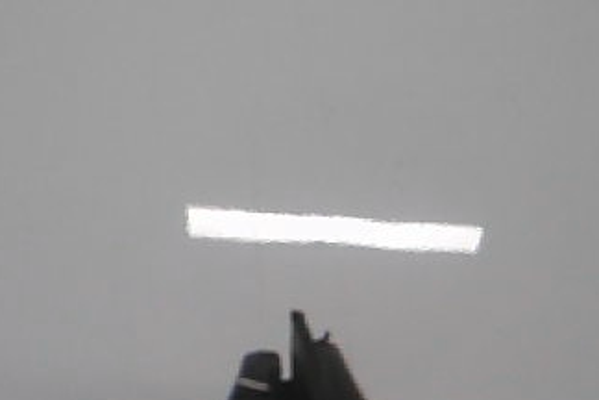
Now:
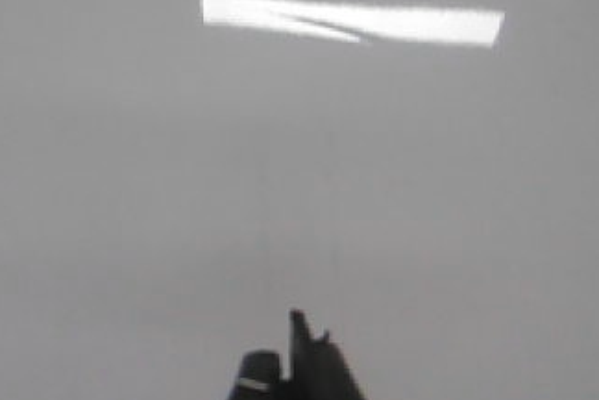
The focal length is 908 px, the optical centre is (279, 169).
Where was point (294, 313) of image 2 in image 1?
[294, 314]
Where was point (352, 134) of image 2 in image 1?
[352, 105]
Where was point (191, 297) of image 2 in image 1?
[169, 293]
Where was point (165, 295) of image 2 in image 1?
[139, 291]
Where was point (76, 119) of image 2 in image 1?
[47, 89]
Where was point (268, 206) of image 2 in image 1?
[260, 186]
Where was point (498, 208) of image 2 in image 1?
[519, 188]
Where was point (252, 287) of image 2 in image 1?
[240, 282]
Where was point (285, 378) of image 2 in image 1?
on the gripper
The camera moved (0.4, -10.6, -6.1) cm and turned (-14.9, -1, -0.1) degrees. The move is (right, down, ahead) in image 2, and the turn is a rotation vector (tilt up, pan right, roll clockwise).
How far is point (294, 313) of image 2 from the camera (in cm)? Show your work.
Same point in image 1: (294, 314)
Lens distortion: small
With the camera's turn undone = (294, 314) rotated by (14.9, 1, 0.1) degrees = (310, 76)
Shift in y = 76 - 313 = -237 px
Pixels from centre = 76 - 169 = -93 px
Depth = (focal length * move down - pixels from centre * move ahead) / shift = (908 * (-10.6) - (-93) * (-6.1)) / (-237) = (-9624.8 - 567.3) / (-237) = -10192.1 / (-237) = 43.0 cm
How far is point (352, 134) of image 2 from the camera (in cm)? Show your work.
Same point in image 1: (352, 105)
Lens distortion: small
With the camera's turn undone = (352, 105) rotated by (14.9, 1, 0.1) degrees = (373, -143)
Shift in y = -143 - 134 = -277 px
Pixels from centre = -143 - 169 = -312 px
Depth = (focal length * move down - pixels from centre * move ahead) / shift = (908 * (-10.6) - (-312) * (-6.1)) / (-277) = (-9624.8 - 1903.2) / (-277) = -11528 / (-277) = 41.6 cm
